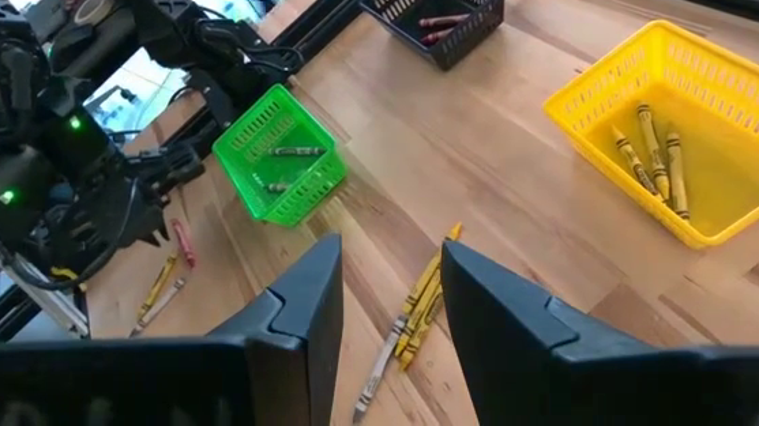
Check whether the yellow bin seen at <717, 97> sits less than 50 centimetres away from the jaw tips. Yes.
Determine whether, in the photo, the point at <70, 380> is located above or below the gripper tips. In the photo, the point at <70, 380> is below the gripper tips.
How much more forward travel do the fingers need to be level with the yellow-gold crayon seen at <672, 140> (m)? The along-axis distance from the fingertips to the yellow-gold crayon seen at <672, 140> works out to 0.232 metres.
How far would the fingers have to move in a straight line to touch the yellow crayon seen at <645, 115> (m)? Measured at the fingertips, my distance to the yellow crayon seen at <645, 115> is 0.339 metres.
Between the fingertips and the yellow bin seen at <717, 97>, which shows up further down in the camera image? The fingertips are further down in the camera image.
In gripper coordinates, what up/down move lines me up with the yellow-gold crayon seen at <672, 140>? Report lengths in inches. In the gripper's own frame, the vertical correction needed to align with the yellow-gold crayon seen at <672, 140> is 1.3 inches down.
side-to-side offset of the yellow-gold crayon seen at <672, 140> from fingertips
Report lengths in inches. The side-to-side move that centers the gripper on the yellow-gold crayon seen at <672, 140> is 9.0 inches to the right.
